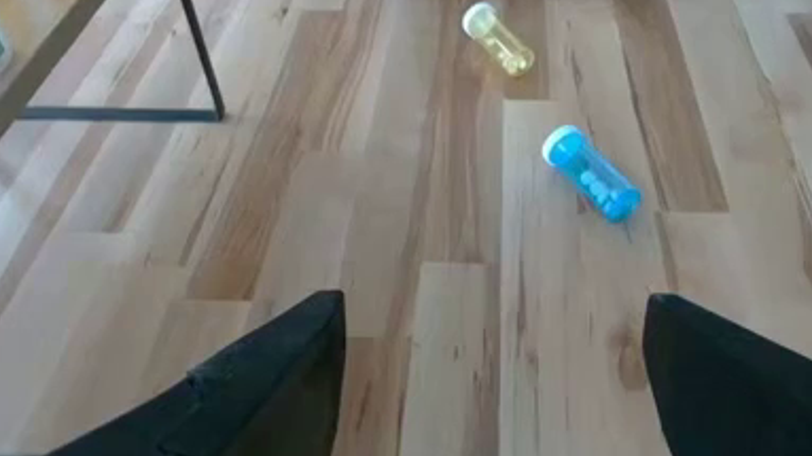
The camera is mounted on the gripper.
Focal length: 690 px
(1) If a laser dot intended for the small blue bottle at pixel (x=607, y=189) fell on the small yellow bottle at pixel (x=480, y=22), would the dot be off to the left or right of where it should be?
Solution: Left
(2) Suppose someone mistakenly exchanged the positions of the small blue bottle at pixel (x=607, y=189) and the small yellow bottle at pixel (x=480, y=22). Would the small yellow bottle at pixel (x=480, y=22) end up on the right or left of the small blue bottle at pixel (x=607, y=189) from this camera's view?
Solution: Right
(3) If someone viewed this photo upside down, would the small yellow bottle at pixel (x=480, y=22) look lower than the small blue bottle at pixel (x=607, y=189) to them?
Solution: Yes
